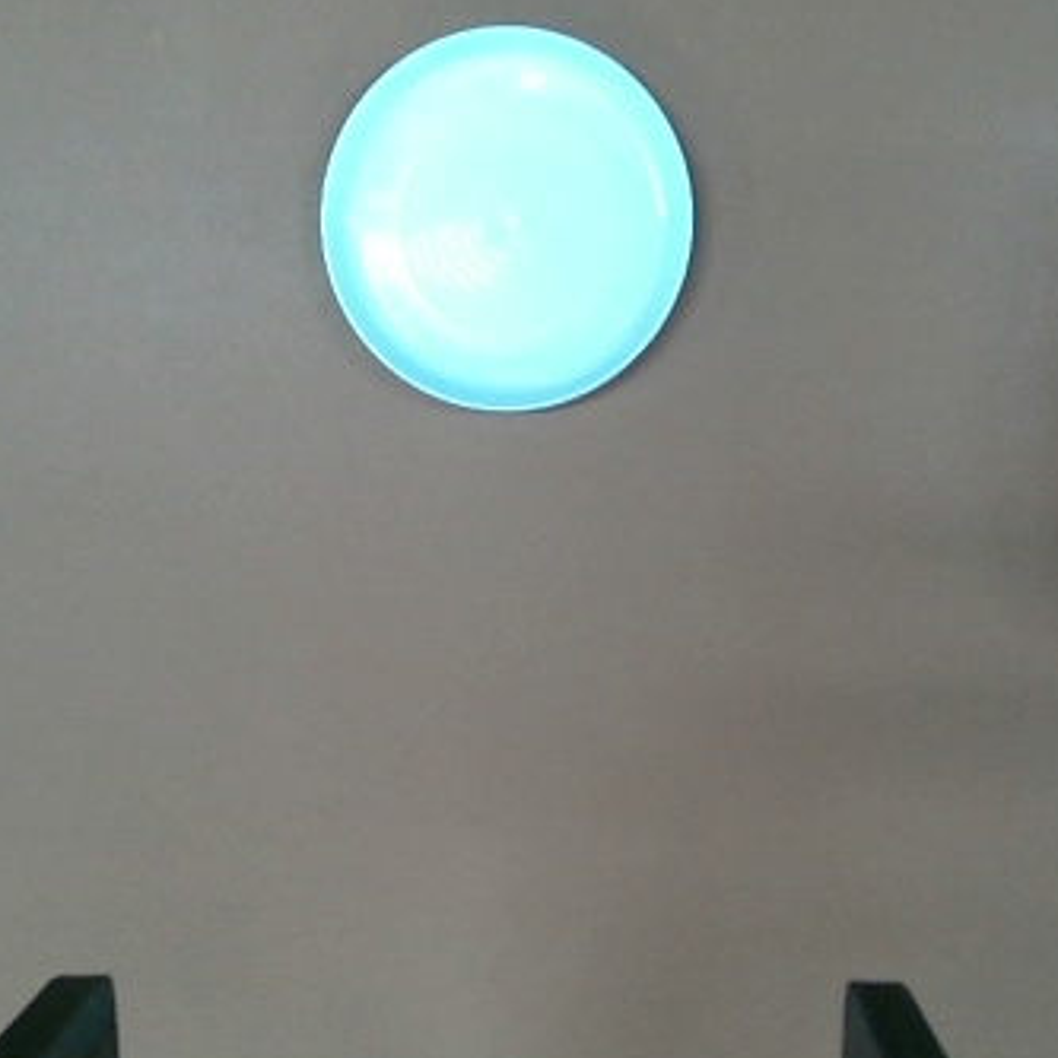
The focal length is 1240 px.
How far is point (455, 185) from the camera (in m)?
0.621
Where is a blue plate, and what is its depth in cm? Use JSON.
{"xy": [506, 204], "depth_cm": 62.2}
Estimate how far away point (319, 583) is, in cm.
67.0
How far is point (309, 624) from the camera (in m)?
0.674
